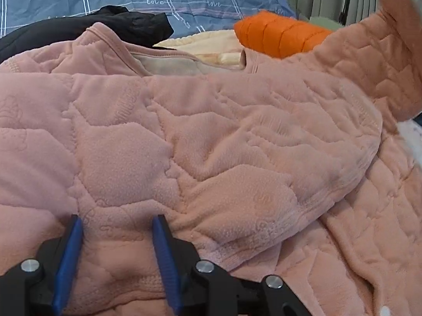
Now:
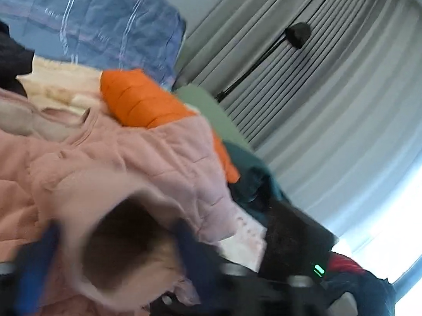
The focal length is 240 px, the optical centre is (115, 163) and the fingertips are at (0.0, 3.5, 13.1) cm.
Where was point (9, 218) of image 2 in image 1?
[218, 148]
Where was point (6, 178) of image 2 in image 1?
[200, 111]
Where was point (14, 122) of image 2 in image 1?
[182, 71]
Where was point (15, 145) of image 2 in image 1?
[196, 81]
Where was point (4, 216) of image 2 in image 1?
[211, 149]
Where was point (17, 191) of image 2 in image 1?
[217, 119]
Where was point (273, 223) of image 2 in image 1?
out of view
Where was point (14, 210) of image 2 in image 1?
[221, 139]
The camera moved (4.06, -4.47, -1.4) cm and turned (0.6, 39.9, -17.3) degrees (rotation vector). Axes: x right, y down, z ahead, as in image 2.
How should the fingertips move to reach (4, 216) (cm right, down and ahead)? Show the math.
In image 1: (211, 149)
Lens distortion: too large to triangulate
Estimated depth ~ 15.5 cm
Right of the camera ~ -8.0 cm
Down from the camera ~ 3.8 cm
Offset = (right, down, depth) - fingertips = (-8.0, 3.8, 15.5) - (0.0, 3.5, 13.1) = (-8.0, 0.3, 2.4) cm
Between the fingers? no
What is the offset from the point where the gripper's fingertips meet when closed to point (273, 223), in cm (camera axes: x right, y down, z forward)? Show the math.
In image 1: out of view, so can't triangulate
Estimated depth ~ 13.0 cm
Right of the camera ~ 10.5 cm
Down from the camera ~ 4.0 cm
Offset = (right, down, depth) - fingertips = (10.5, 4.0, 13.0) - (0.0, 3.5, 13.1) = (10.5, 0.5, -0.1) cm
Between the fingers? no
